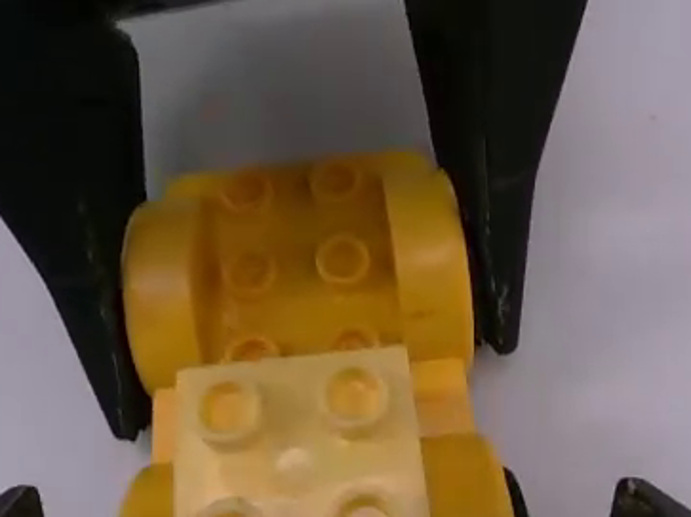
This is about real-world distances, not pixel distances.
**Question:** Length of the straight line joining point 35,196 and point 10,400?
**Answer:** 5.8 cm

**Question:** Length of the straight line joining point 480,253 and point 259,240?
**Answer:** 3.8 cm

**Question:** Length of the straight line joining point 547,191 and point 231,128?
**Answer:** 7.1 cm

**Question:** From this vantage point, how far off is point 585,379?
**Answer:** 14.0 cm

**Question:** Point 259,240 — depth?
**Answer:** 13.2 cm

